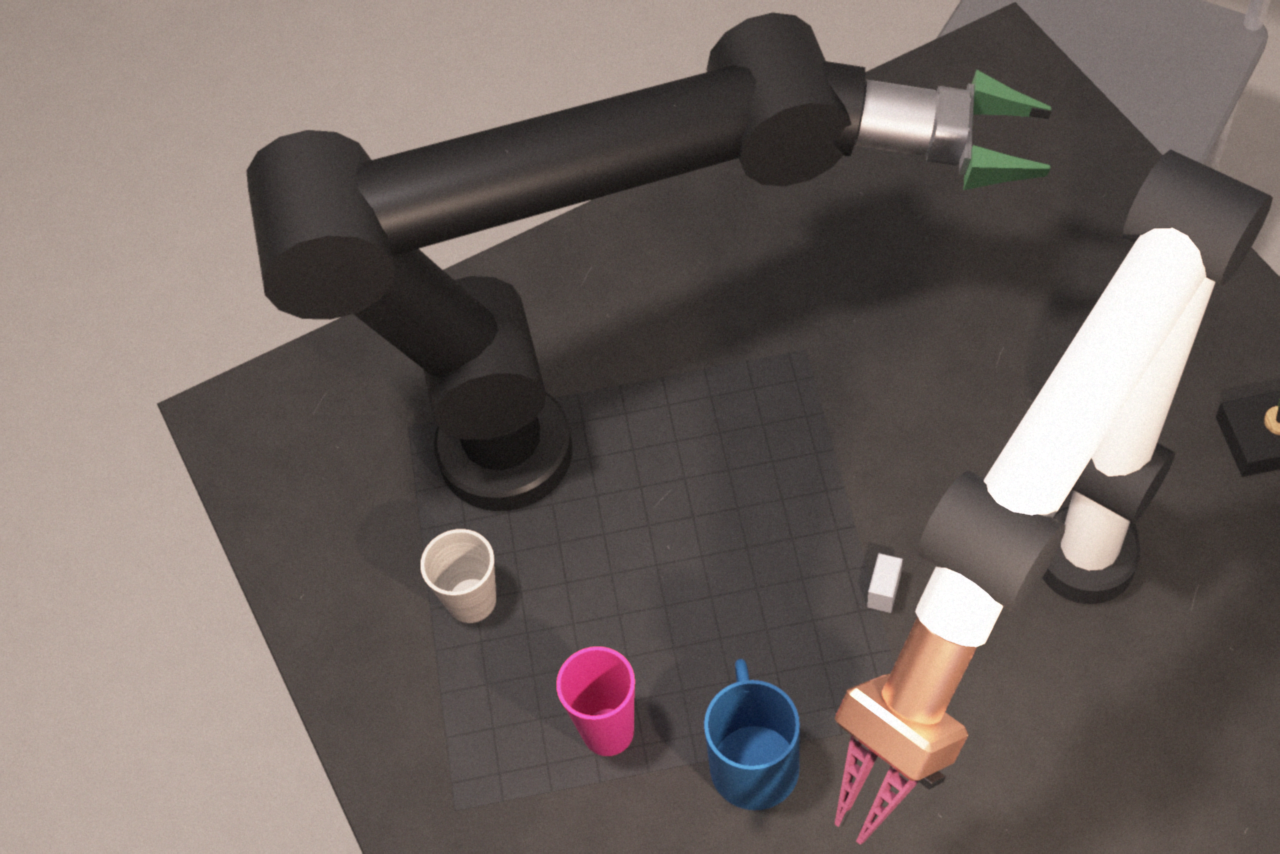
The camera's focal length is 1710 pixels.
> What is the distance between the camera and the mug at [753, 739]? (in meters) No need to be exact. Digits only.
1.5
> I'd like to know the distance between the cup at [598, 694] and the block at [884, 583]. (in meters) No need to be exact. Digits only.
0.3
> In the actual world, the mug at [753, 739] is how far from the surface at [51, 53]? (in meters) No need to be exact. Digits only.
2.5
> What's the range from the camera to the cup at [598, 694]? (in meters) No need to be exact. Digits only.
1.5
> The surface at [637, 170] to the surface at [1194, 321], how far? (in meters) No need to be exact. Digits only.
0.5
